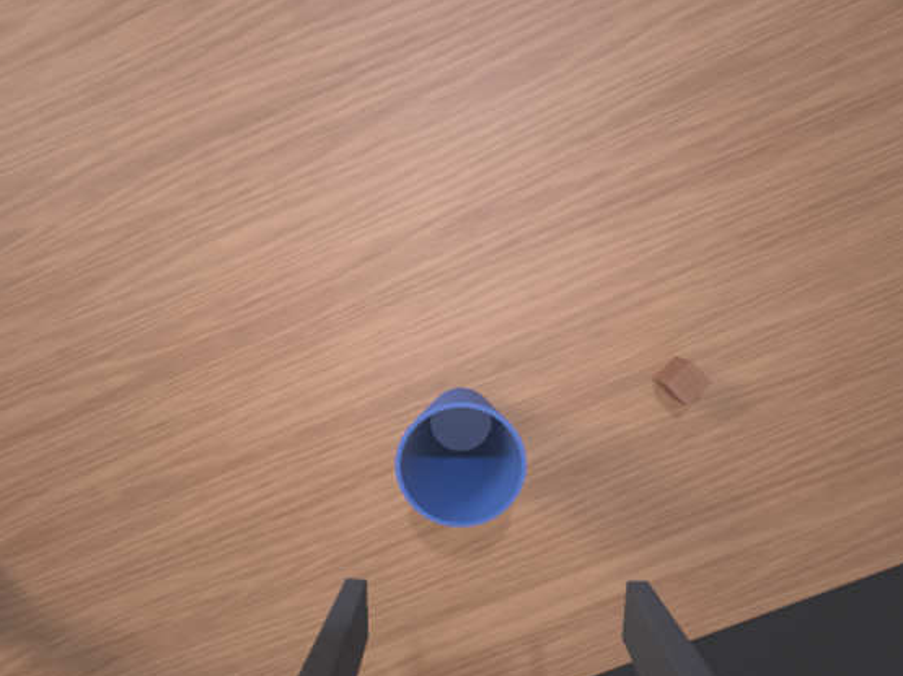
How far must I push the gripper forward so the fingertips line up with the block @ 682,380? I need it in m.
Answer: 0.225 m.
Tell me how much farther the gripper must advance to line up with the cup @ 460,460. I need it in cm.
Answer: The cup @ 460,460 is 22.8 cm ahead.
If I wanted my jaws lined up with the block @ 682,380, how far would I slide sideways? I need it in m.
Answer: Just about 0.158 m to the right.
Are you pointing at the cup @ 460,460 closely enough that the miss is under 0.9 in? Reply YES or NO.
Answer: NO
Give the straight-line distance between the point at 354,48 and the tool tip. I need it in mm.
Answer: Approximately 375 mm.
